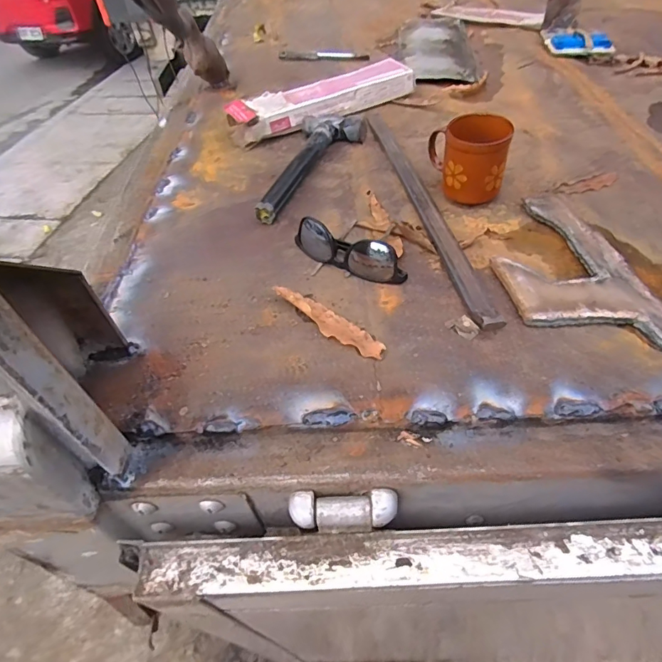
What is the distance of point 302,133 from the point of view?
0.756 metres

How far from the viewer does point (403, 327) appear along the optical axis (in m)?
0.434

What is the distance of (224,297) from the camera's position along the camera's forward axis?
0.491 meters

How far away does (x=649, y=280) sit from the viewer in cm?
46.4

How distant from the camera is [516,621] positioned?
4.224ft

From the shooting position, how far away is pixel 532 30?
102.3 cm

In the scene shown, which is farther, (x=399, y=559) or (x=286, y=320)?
(x=286, y=320)

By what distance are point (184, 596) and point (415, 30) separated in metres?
1.247

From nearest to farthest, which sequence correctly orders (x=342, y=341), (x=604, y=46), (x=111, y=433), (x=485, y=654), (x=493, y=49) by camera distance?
(x=111, y=433) → (x=342, y=341) → (x=604, y=46) → (x=493, y=49) → (x=485, y=654)

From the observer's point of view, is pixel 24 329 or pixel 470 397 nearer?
pixel 24 329

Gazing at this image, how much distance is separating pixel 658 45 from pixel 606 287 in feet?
2.704

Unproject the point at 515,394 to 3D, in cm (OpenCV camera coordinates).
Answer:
(15.6, 5.4, 37.5)

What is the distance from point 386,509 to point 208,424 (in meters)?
0.162

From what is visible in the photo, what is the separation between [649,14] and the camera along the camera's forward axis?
3.585 feet

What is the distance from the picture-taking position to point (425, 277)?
48.3 centimetres

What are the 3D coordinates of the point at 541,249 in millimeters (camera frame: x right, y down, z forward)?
(240, -93, 507)

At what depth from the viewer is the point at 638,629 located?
126.1cm

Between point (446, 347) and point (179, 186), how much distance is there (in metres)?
0.481

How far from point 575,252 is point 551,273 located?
0.157 ft

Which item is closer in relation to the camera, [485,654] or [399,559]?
[399,559]

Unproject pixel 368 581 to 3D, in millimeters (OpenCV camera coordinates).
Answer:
(29, 197, 349)

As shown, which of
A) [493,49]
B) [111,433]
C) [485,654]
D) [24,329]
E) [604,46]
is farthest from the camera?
[485,654]

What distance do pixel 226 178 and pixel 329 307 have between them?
34.0 centimetres
